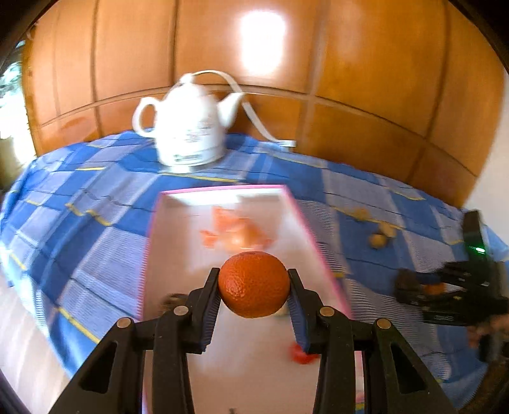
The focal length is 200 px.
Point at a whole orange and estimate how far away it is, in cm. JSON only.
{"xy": [253, 279], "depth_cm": 9.6}
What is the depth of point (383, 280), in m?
0.224
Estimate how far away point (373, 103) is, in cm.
36.4
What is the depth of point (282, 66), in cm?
36.0
